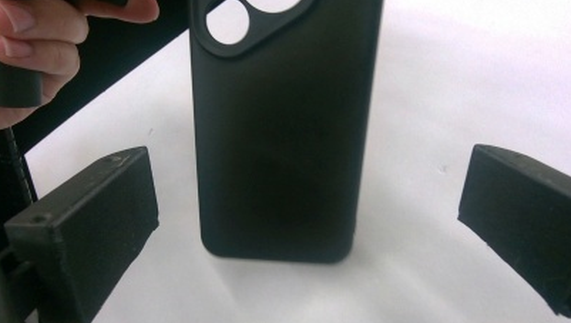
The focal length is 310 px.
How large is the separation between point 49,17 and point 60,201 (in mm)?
120

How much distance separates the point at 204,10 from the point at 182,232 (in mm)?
160

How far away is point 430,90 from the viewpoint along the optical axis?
23.1 cm

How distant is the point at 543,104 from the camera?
19.4 cm

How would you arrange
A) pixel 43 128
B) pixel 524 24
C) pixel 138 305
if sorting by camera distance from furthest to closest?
pixel 43 128 → pixel 524 24 → pixel 138 305

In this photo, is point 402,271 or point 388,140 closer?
point 402,271

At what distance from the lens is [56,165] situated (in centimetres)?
34.7

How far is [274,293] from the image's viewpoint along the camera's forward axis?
18.2cm

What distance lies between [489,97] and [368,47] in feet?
0.442

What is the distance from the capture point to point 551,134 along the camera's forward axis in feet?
0.593

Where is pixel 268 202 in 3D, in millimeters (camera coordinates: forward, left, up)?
(158, 9, -21)

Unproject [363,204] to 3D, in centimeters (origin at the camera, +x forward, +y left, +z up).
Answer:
(19.6, -5.0, -2.7)

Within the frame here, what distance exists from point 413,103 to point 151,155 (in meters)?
0.237

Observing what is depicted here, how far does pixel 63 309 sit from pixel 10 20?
127mm

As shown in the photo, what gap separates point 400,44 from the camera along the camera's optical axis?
272mm

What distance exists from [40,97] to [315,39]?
0.453ft

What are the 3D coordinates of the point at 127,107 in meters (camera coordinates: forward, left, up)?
(0.368, 0.188, 0.065)

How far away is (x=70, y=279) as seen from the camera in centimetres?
5.8

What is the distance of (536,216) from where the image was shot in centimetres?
6.9

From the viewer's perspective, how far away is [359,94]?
0.439 ft

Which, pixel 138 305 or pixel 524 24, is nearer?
pixel 138 305

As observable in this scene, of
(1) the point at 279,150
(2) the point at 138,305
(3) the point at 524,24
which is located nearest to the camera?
(1) the point at 279,150

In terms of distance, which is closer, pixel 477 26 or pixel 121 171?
pixel 121 171
